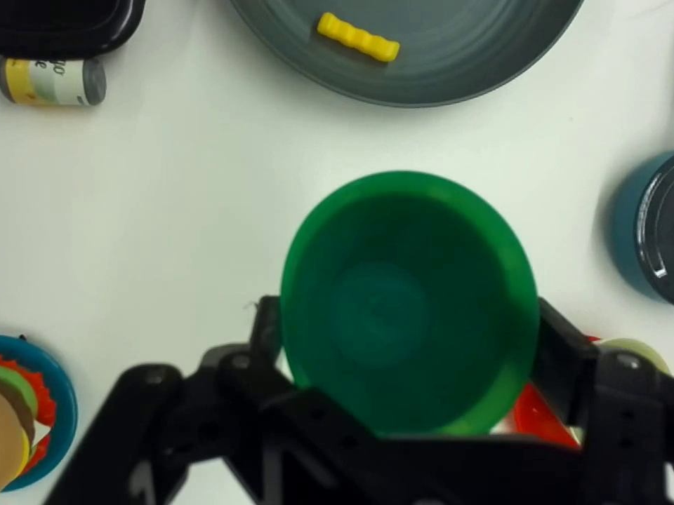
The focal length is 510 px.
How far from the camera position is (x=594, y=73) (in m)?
0.376

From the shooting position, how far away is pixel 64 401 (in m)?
0.298

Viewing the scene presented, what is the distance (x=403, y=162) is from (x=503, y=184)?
74mm

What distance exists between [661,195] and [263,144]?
262 mm

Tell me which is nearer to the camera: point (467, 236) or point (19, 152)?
point (467, 236)

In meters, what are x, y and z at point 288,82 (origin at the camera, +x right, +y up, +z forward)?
(-0.031, 0.110, 0.331)

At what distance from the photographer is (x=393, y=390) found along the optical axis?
0.573ft

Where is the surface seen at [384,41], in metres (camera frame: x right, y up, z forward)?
(0.029, 0.133, 0.329)

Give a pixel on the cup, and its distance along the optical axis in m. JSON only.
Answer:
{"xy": [402, 302], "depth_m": 0.189}

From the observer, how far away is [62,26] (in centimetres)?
28.8

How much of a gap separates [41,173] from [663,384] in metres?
0.324

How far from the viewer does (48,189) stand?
1.005 feet

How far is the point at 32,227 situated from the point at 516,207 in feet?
1.048

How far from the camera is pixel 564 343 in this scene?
0.137 metres

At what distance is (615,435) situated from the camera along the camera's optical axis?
0.091 meters

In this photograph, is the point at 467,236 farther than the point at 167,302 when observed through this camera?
No

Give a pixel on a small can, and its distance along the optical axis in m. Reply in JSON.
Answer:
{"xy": [52, 81], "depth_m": 0.281}

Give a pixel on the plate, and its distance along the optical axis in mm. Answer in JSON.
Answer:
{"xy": [451, 66], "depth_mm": 345}

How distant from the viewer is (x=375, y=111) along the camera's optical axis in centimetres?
34.5

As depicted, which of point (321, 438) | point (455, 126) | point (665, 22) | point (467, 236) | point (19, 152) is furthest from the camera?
point (665, 22)
